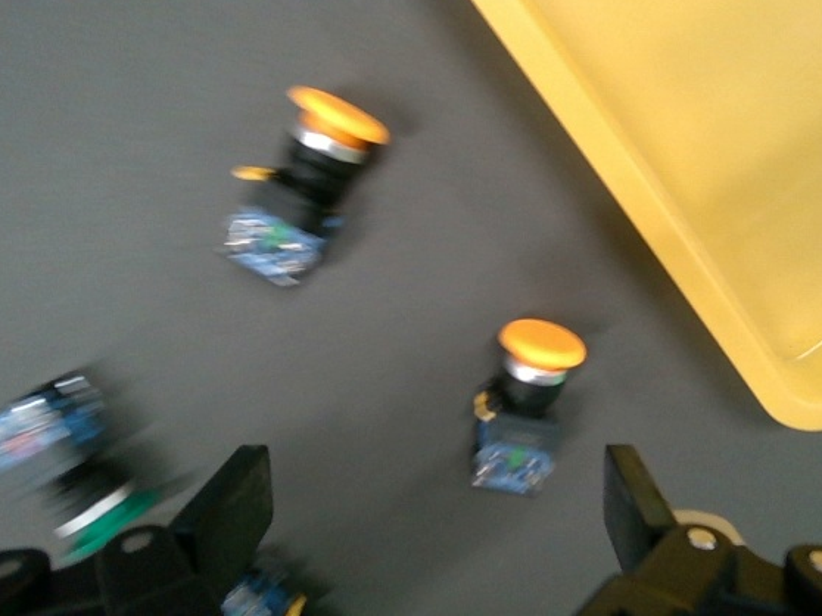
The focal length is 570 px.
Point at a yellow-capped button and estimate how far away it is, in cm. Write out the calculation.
Location: (539, 344)
Edges: (500, 334), (585, 355)
Span in the image = √((585 − 500)² + (355 − 334)²) = 88 px
Actual span ≈ 4.0 cm
Depth = focal length × actual span / span in the image = 570 × 4.0 / 88 = 25.9 cm
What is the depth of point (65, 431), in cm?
25.7
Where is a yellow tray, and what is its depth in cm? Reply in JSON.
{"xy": [732, 59], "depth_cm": 25.2}
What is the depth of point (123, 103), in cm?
24.5
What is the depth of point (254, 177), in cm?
23.3
